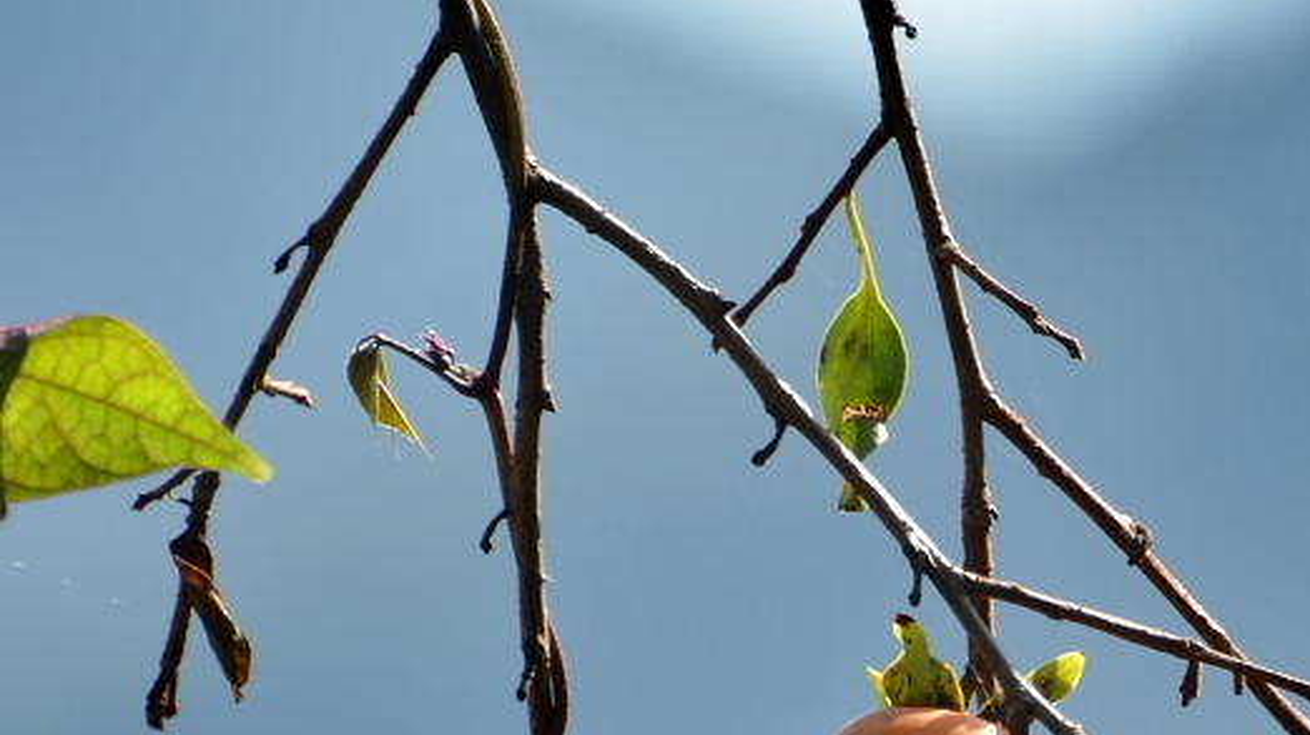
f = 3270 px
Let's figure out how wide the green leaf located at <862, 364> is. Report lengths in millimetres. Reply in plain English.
Edge to edge, the green leaf located at <862, 364> spans 13 millimetres.
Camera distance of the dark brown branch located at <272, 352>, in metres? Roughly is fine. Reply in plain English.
Looking through the camera, the dark brown branch located at <272, 352> is about 0.40 metres away.
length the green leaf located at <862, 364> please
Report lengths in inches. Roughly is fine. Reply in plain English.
The span of the green leaf located at <862, 364> along its longest direction is 2 inches.
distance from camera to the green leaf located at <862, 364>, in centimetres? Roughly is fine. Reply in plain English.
Seen from the camera, the green leaf located at <862, 364> lies at a depth of 48 centimetres.
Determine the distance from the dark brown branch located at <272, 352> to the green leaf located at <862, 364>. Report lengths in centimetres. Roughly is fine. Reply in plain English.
Measured point to point, the dark brown branch located at <272, 352> and the green leaf located at <862, 364> are 11 centimetres apart.
